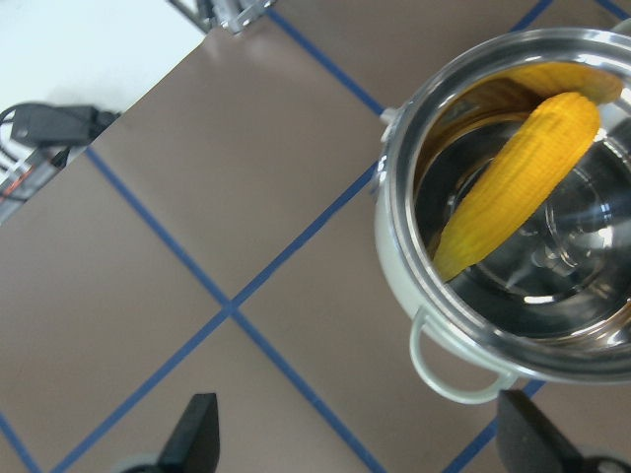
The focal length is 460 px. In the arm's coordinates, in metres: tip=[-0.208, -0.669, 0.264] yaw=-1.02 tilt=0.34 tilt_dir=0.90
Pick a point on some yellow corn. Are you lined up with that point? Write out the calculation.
Yellow corn: at (557, 133)
Spot straight below the gripper: (368, 360)
Offset right in the picture: about 0.146 m
Offset up in the picture: about 0.166 m
Picture right, in the arm's axes = (cos(yaw), sin(yaw)) = (cos(-1.02), sin(-1.02)) = (0.523, -0.852)
Picture up, in the arm's axes = (-sin(yaw), cos(yaw)) = (0.852, 0.523)
Move = offset right * picture right + offset up * picture up = 0.146 * (0.523, -0.852) + 0.166 * (0.852, 0.523) = (0.218, -0.038) m
Goal = tip + move = (-0.208, -0.669) + (0.218, -0.038) = (0.010, -0.707) m
Distance to move = sqrt(0.218^2 + (-0.038)^2) = 0.221 m
Lined up (within 0.02 m)? 0.221 >= 0.02, so no
